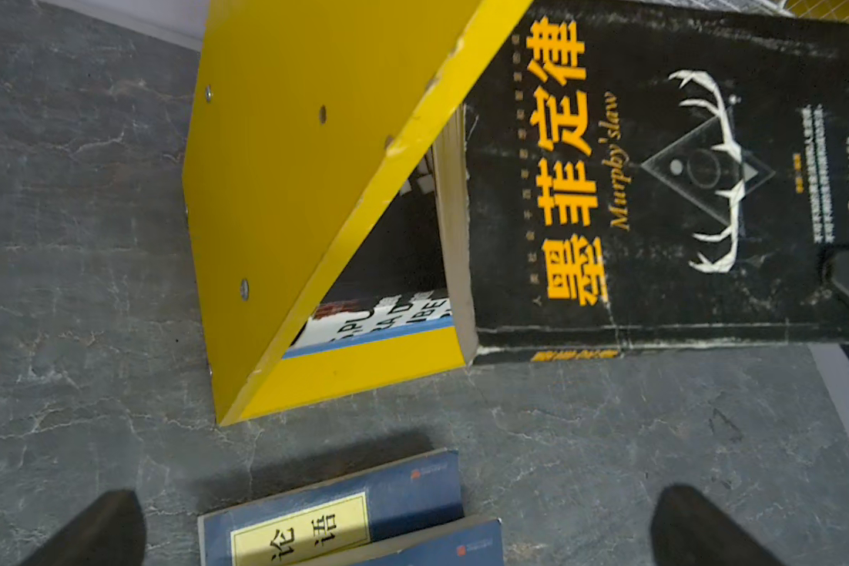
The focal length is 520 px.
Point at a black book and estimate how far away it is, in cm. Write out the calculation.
Location: (659, 177)
Opposite edges: (647, 3), (669, 347)
Span in the image = √((669 - 647)² + (347 - 3)²) = 345 px
Real span ≈ 14.1 cm
Depth = focal length × real span / span in the image = 520 × 14.1 / 345 = 21.3 cm
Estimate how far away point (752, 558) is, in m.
0.07
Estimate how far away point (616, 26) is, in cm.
22.7
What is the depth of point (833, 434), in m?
0.65
